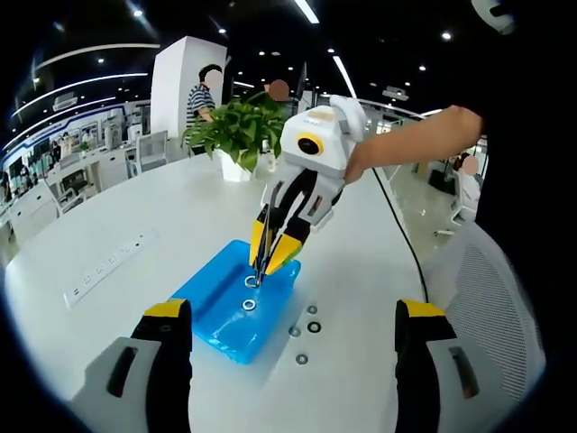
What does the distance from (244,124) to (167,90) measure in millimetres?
3025

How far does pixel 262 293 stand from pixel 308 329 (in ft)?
0.300

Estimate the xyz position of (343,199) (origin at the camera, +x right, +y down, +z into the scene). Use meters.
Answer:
(0.174, -0.059, 0.632)

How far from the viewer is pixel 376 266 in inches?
13.81

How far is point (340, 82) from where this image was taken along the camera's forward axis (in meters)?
4.399

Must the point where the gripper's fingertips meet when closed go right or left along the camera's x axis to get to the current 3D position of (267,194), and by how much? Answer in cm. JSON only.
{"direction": "left", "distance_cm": 3.2}

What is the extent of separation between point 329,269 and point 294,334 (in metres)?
0.150

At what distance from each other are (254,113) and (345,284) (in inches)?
22.51

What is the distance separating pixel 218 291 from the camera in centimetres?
26.4

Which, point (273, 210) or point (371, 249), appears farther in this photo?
point (371, 249)

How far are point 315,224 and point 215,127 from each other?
0.537 metres

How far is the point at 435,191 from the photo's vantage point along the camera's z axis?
142.52 inches

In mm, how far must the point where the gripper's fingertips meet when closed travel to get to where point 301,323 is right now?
152

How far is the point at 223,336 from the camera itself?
201mm

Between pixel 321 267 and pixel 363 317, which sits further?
pixel 321 267

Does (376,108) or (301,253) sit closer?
(301,253)

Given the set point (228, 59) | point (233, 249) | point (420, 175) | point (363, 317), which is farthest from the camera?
point (420, 175)

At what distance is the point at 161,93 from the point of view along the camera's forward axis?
2140 mm

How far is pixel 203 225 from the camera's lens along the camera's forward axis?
42.7cm

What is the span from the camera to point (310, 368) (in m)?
0.177

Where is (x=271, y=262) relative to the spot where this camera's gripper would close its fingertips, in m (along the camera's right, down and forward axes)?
(-0.024, -0.012, 0.071)

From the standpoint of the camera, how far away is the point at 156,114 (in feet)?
7.723

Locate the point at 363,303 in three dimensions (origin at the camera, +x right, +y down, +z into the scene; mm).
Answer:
(117, 141, 271)

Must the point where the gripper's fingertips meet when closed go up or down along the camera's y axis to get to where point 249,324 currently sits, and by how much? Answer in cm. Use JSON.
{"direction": "down", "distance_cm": 8.7}

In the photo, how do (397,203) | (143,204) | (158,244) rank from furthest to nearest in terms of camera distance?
(397,203) > (143,204) > (158,244)

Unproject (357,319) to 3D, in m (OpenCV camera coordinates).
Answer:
(0.098, 0.154, 0.243)

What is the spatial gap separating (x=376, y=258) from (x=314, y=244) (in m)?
0.141
